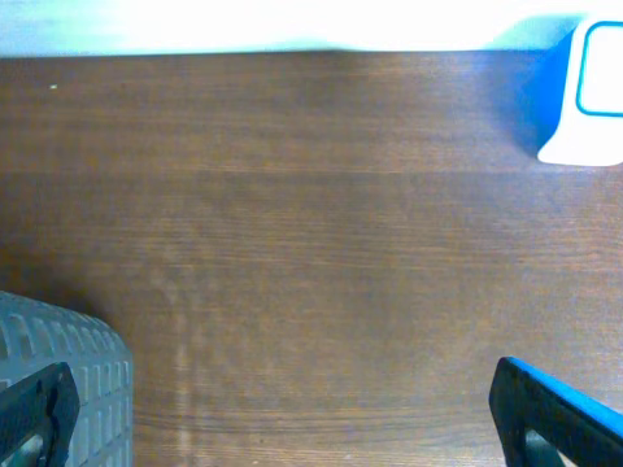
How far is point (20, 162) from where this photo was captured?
0.466 meters

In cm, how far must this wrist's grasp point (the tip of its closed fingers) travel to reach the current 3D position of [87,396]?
27.1

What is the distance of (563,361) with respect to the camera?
0.427 m

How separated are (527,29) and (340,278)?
33.9cm

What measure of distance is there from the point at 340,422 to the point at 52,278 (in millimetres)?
338

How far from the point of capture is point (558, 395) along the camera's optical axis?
0.077 m

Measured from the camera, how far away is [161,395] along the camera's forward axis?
16.29 inches

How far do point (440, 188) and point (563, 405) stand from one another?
410 mm

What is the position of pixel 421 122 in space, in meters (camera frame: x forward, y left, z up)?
(0.482, -0.123, 0.125)

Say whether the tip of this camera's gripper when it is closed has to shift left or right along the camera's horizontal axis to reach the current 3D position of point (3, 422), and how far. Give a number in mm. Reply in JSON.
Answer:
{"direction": "left", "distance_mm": 47}

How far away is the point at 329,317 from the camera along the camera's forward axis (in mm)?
433

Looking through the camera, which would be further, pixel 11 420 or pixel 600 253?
pixel 600 253

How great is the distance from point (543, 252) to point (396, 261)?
153mm

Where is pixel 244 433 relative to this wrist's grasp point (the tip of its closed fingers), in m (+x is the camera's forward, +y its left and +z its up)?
(0.312, 0.059, -0.162)

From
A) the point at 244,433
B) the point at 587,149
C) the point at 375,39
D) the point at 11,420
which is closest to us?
the point at 11,420

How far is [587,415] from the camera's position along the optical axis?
0.228 feet

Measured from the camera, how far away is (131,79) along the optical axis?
49.0 centimetres

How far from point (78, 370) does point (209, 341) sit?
0.152m

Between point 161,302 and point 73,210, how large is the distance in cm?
14.8

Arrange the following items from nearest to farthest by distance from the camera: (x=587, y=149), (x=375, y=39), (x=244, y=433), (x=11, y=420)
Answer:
(x=11, y=420), (x=244, y=433), (x=587, y=149), (x=375, y=39)

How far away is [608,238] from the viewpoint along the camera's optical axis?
0.456 metres

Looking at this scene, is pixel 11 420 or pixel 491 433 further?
pixel 491 433

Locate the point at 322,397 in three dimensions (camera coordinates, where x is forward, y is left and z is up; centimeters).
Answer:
(41.6, -1.0, -16.2)

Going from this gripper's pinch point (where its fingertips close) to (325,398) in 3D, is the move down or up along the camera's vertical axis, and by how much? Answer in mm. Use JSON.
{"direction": "down", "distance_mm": 129}

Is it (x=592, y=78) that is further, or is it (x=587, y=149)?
(x=587, y=149)

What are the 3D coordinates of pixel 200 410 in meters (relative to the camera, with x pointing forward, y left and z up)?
(0.411, 0.111, -0.176)

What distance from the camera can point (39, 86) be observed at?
488mm
